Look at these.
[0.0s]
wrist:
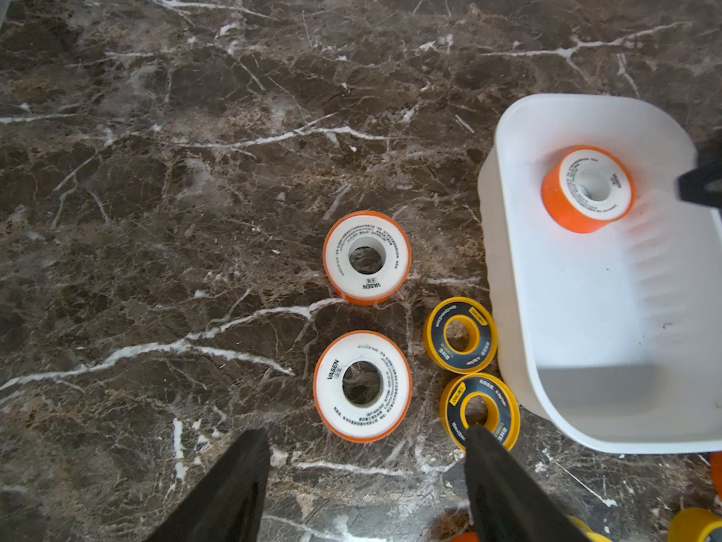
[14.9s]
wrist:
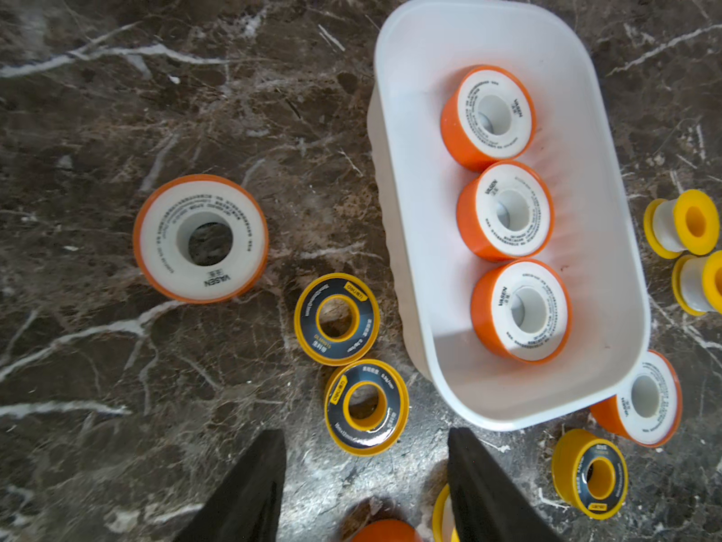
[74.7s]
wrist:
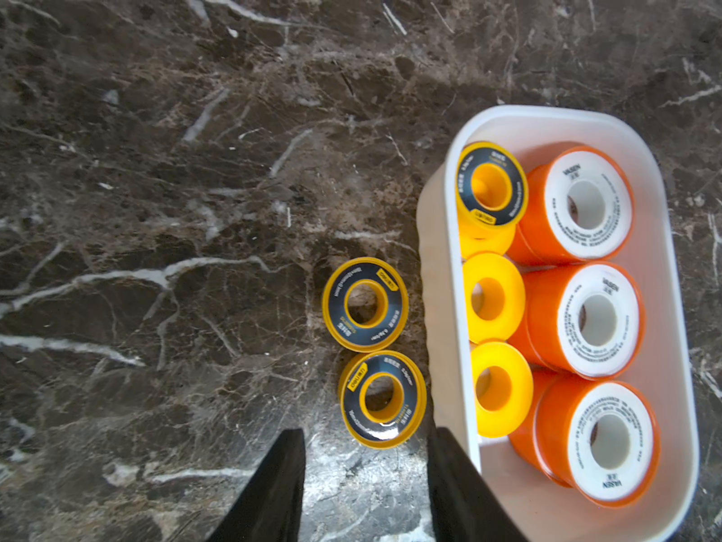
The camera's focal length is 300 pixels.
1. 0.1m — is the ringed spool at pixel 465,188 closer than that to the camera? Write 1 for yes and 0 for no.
0
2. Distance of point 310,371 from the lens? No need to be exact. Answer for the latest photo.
roughly 0.20m
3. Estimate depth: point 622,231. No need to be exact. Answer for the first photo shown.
roughly 0.28m
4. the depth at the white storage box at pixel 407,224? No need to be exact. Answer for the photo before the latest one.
roughly 0.16m
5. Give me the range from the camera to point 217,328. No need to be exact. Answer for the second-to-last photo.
roughly 0.20m
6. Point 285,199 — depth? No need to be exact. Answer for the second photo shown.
roughly 0.22m
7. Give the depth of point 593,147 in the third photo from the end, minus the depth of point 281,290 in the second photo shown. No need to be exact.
0.07m
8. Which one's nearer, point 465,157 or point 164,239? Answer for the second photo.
point 164,239
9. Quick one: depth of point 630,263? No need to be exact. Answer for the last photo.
roughly 0.22m
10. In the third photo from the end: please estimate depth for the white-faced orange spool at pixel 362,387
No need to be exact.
roughly 0.24m
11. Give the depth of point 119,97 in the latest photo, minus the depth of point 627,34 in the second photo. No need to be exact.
-0.14m
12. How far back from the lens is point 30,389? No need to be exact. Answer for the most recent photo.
roughly 0.16m
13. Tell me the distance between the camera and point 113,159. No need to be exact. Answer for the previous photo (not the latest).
roughly 0.19m
